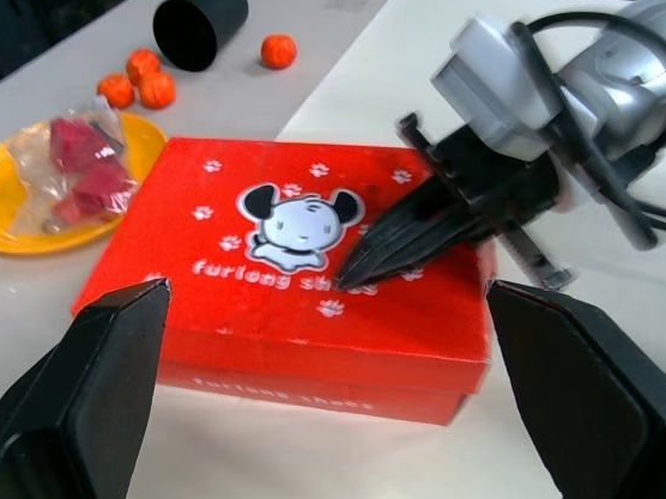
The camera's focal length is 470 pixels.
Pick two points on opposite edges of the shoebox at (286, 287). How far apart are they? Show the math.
Real size ≈ 16.7 cm
Edge pixels: (271, 400), (307, 144)
Size in the image = √((307 - 271)² + (400 - 144)²) = 259 px
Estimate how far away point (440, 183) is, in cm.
22.6
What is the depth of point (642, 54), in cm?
18.8
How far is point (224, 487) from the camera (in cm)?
26.1
